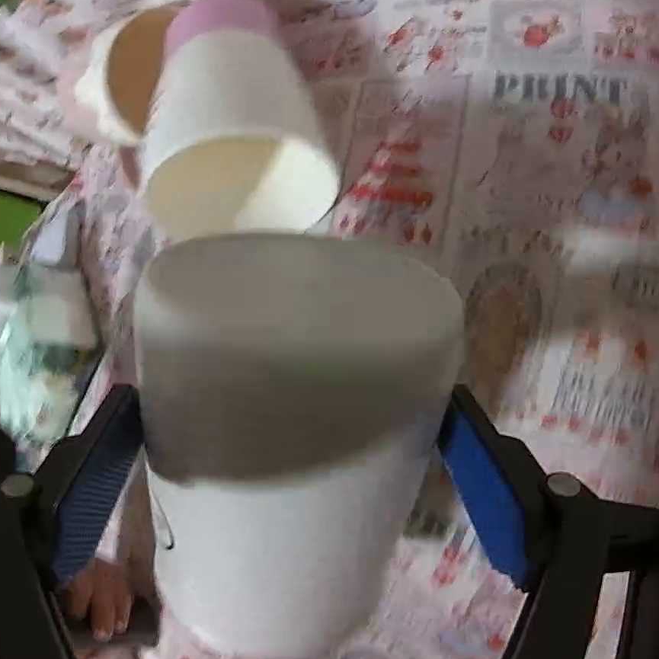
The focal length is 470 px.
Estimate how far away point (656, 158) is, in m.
0.115
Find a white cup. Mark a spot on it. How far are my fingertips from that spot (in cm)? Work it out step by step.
Where the fingertips would meet: at (293, 396), depth ~ 12.9 cm
White cup: at (236, 153), depth ~ 19.3 cm
Forward = object depth - fingertip depth = 19.3 - 12.9 = 6.4 cm
Right of the fingertips ~ -2.4 cm
Down from the fingertips ~ -8.5 cm
Straight-line distance = sqrt(forward**2 + right**2 + down**2) = sqrt(6.4**2 + (-2.4)**2 + (-8.5)**2) = 10.9 cm
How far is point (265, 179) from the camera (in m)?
0.203
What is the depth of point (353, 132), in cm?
20.1
